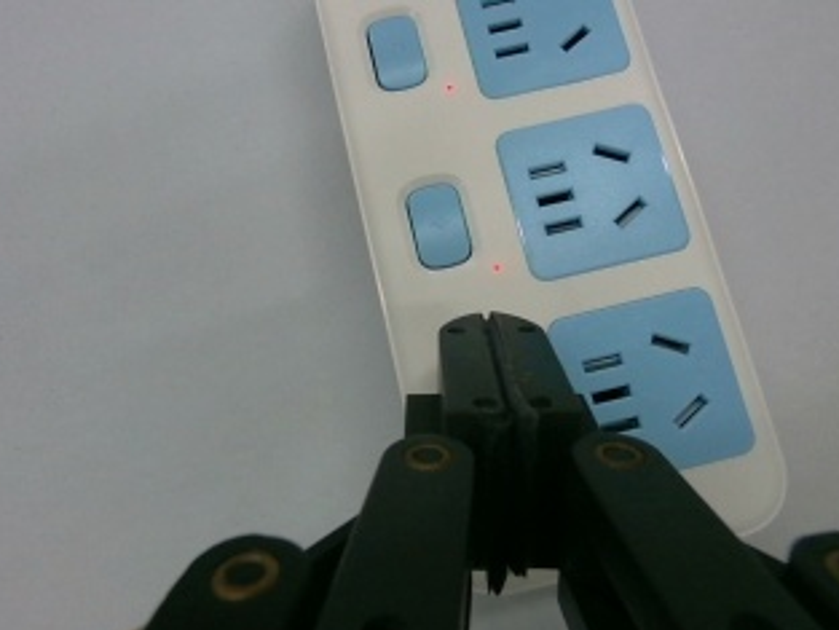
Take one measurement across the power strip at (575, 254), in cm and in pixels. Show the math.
Actual size ≈ 6.9 cm
Edges: (384, 309), (703, 218)
Size in the image = sqrt((703 - 384)^2 + (309 - 218)^2) = 332 px
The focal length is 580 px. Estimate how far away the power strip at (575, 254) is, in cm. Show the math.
Depth = focal length * actual size / size in the image = 580 * 6.9 / 332 = 12.1 cm
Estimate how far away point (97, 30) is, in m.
0.166
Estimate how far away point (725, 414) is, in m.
0.113
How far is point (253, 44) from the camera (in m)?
0.164
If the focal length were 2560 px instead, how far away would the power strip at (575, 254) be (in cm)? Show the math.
Depth = focal length * actual size / size in the image = 2560 * 6.9 / 332 = 53.2 cm
